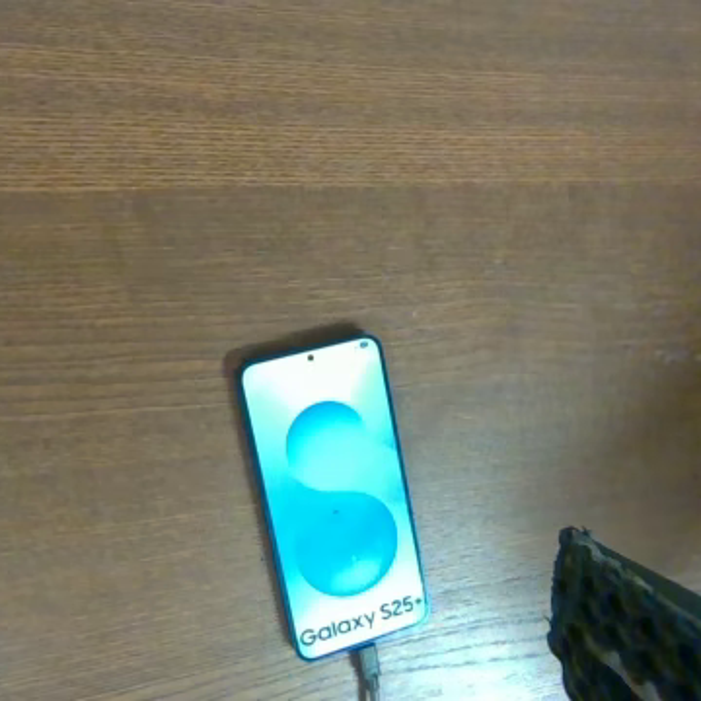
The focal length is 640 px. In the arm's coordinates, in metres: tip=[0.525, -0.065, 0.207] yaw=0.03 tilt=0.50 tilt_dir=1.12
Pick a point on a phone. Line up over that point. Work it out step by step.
Phone: pixel (316, 390)
Spot straight below the gripper: (147, 412)
Gap right in the picture ≈ 0.080 m
Gap up in the picture ≈ 0.011 m
Picture right, in the arm's axes = (cos(yaw), sin(yaw)) = (cos(0.03), sin(0.03)) = (1.000, 0.030)
Picture up, in the arm's axes = (-sin(yaw), cos(yaw)) = (-0.030, 1.000)
Move = gap right * picture right + gap up * picture up = 0.080 * (1.000, 0.030) + 0.011 * (-0.030, 1.000) = (0.080, 0.013) m
New position = tip + move = (0.525, -0.065) + (0.080, 0.013) = (0.605, -0.052) m
Length of the move = sqrt(0.080^2 + 0.013^2) = 0.081 m
Lined up before moving (within 0.02 m)? 0.081 >= 0.02, so no
